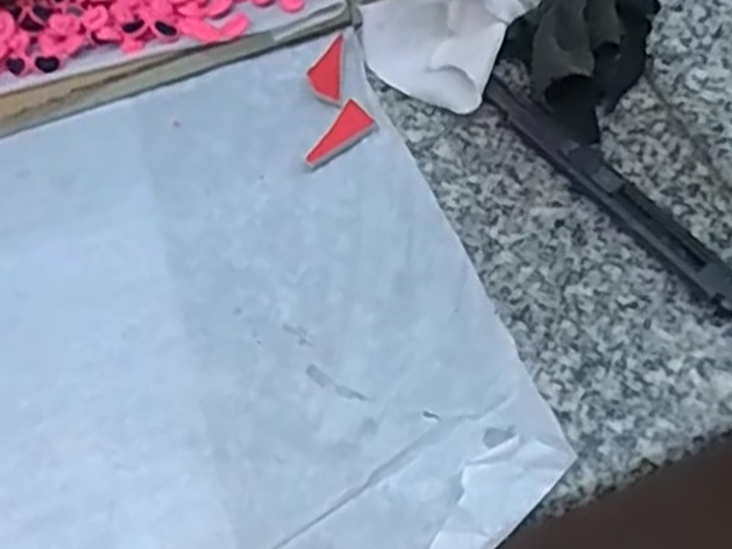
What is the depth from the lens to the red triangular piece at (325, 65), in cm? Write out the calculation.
Opposite edges: (340, 33), (335, 105)
Actual size across the view ≈ 3.1 cm
Size in pixels = √((340 − 335)² + (105 − 33)²) = 72 px
Focal length ≈ 880 px
Distance from the camera = focal length × actual size / size in pixels = 880 × 3.1 / 72 = 37.9 cm
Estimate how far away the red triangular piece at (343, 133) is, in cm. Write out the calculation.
Opposite edges: (358, 102), (310, 168)
Actual size across the view ≈ 3.4 cm
Size in pixels = √((358 − 310)² + (168 − 102)²) = 82 px
Distance from the camera = focal length × actual size / size in pixels = 880 × 3.4 / 82 = 36.5 cm
